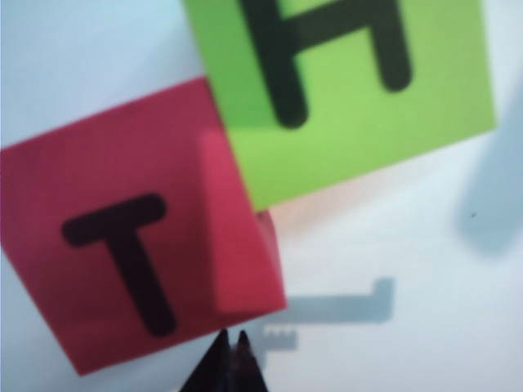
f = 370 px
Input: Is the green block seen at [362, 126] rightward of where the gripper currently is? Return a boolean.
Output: true
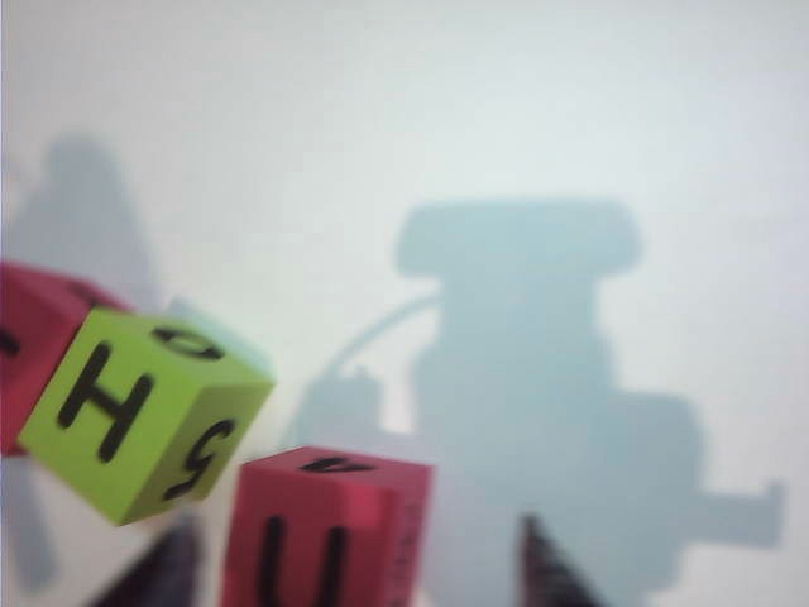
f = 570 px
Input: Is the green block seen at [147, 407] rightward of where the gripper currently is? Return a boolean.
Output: false
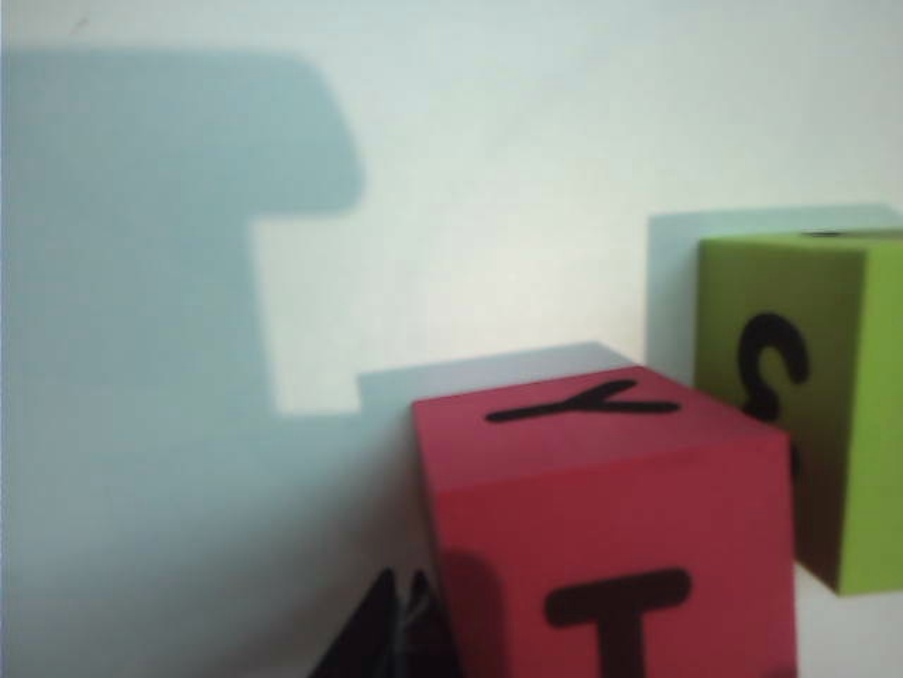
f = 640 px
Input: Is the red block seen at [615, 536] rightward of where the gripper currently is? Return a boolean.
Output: true
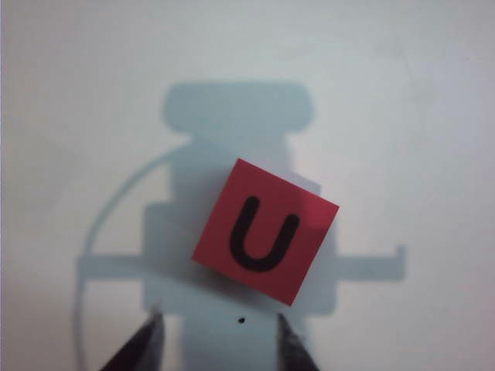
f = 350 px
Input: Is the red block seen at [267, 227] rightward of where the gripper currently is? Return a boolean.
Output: true
